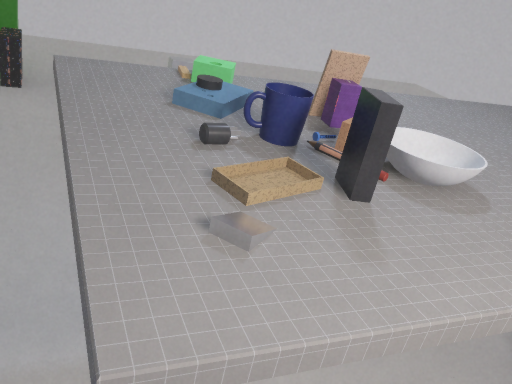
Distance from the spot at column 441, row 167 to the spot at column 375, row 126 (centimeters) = 15
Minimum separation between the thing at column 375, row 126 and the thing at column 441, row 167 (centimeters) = 6
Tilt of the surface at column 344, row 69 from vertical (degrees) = 11
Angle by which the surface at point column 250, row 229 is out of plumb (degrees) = 75
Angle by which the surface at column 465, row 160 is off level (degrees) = 58
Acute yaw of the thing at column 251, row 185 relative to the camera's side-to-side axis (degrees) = 41
